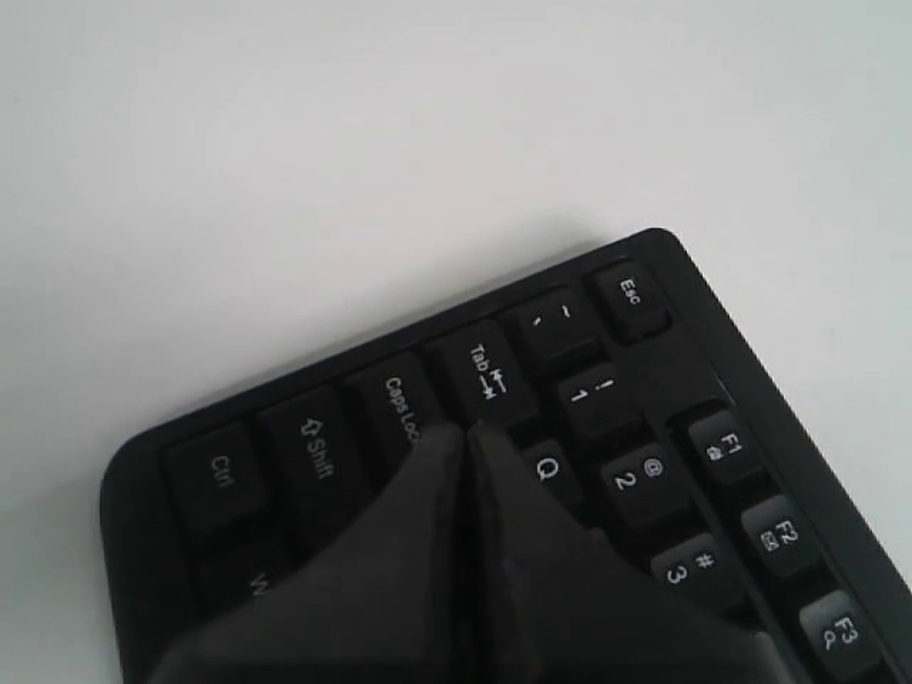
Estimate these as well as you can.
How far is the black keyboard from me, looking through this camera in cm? 15.0 centimeters
